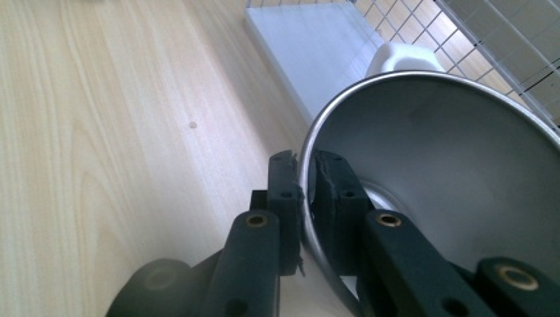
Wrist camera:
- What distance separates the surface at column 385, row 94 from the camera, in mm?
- around 132 millimetres
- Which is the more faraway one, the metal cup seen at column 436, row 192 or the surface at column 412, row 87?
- the metal cup seen at column 436, row 192
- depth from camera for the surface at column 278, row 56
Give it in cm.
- around 28.2 centimetres
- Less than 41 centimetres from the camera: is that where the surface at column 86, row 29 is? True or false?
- true
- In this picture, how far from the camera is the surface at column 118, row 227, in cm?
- around 18.7 centimetres
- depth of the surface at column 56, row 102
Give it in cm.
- around 21.3 centimetres
